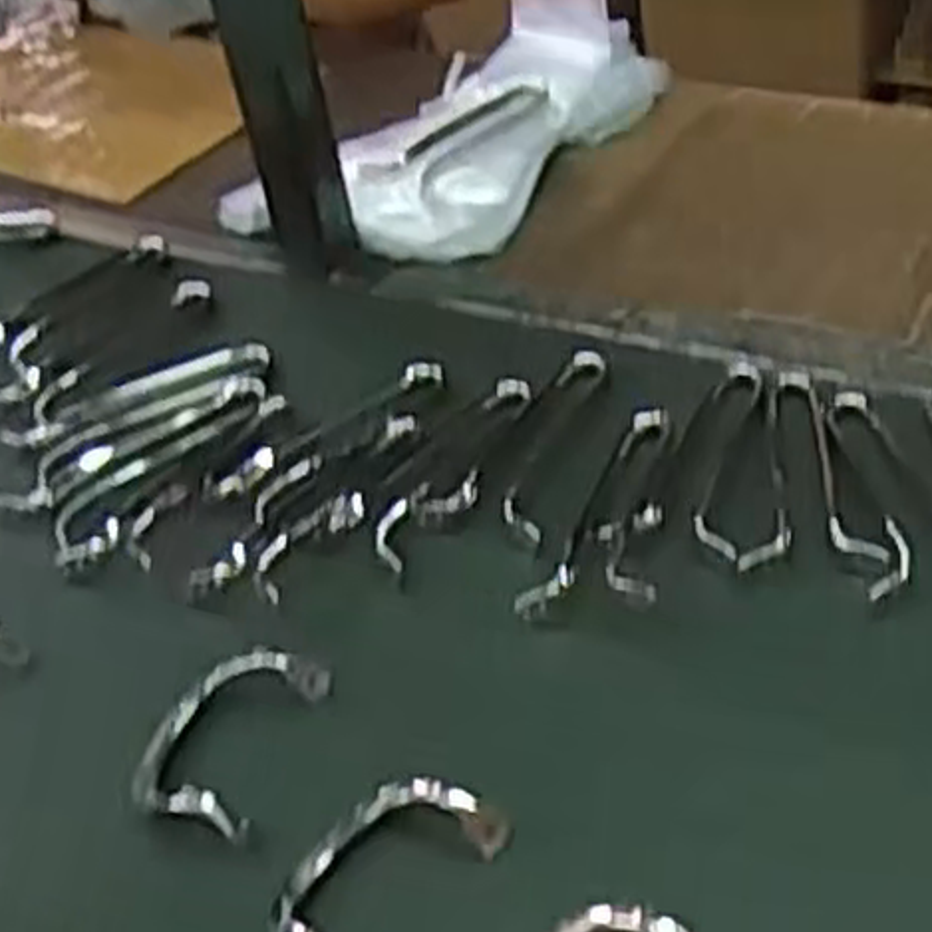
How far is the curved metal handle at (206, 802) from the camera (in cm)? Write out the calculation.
Endpoints: (277, 649), (183, 820)
True size ≈ 8.8 cm
Size in pixels = sqrt((277 - 183)^2 + (820 - 649)^2) = 195 px
Focal length ≈ 1480 px
Depth = focal length * true size / size in pixels = 1480 * 8.8 / 195 = 66.8 cm
